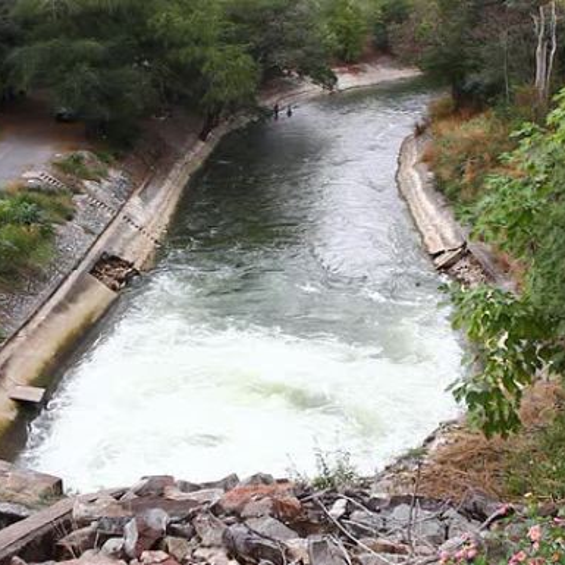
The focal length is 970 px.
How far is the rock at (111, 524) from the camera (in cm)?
950.0
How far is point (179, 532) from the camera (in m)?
9.141
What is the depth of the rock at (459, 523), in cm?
875.8
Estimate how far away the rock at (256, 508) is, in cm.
921.1
